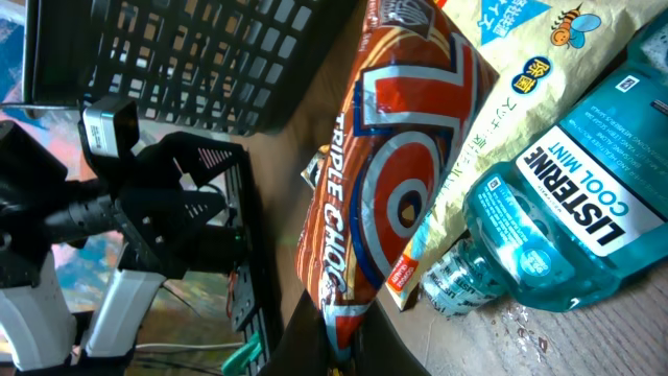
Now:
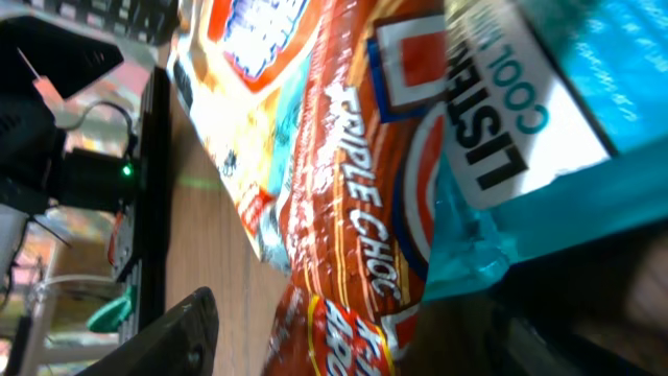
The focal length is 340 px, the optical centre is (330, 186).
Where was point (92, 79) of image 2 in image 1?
[221, 171]
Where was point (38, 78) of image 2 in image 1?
[182, 176]
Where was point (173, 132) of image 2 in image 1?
[264, 201]
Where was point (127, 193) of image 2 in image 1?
[239, 255]
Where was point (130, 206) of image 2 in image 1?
[243, 265]
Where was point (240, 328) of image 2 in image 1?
hidden
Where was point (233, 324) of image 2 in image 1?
hidden
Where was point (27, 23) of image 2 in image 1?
[182, 138]
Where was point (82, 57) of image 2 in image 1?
[214, 156]
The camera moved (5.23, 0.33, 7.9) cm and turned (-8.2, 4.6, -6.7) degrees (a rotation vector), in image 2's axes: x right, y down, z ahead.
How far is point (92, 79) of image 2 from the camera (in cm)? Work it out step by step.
Match in image 1: (221, 171)
Lens distortion: small
Without the rotation = (221, 171) rotated by (8.2, -4.6, 6.7) degrees = (193, 105)
Disparity in x = 193 - 92 = 101 px
Pixels from centre = 193 - 330 = -137 px
Depth = (focal length * move right - pixels from centre * move ahead) / disparity = (340 * 5.23 - (-137) * 7.9) / 101 = (1778.2 - (-1082.3)) / 101 = 2860.5 / 101 = 28.3 cm
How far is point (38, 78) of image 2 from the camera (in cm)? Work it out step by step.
Match in image 1: (182, 176)
Lens distortion: small
Without the rotation = (182, 176) rotated by (8.2, -4.6, 6.7) degrees = (150, 105)
Disparity in x = 150 - 38 = 112 px
Pixels from centre = 150 - 330 = -180 px
Depth = (focal length * move right - pixels from centre * move ahead) / disparity = (340 * 5.23 - (-180) * 7.9) / 112 = (1778.2 - (-1422)) / 112 = 3200.2 / 112 = 28.6 cm
